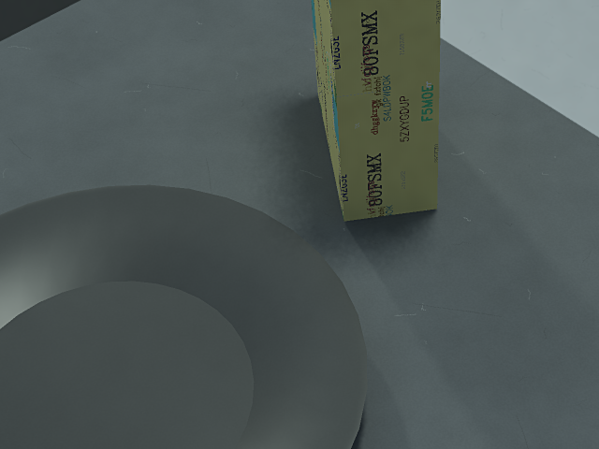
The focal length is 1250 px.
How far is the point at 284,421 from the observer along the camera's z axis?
441 mm

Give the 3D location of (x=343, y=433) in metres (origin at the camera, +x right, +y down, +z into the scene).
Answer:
(0.015, 0.071, 0.429)

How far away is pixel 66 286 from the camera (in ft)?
1.64

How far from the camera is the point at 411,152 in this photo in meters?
0.49

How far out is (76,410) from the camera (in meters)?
0.46

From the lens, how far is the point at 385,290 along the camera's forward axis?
1.614 ft

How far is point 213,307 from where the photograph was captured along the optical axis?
1.597ft

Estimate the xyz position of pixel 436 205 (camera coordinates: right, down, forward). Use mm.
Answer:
(57, -8, 518)

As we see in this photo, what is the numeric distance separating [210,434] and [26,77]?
232 millimetres

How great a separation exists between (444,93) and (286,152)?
79 mm

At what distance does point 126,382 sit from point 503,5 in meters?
1.75

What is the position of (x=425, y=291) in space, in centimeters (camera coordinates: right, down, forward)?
(4.9, 2.6, 49.0)

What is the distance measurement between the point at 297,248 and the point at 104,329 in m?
0.08

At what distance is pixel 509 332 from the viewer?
0.47m

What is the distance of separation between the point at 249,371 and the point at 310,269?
47 millimetres

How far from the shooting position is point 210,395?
1.503 ft

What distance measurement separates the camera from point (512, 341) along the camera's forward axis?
470mm

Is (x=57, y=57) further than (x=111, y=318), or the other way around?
(x=57, y=57)

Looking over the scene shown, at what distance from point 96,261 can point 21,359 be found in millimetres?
52
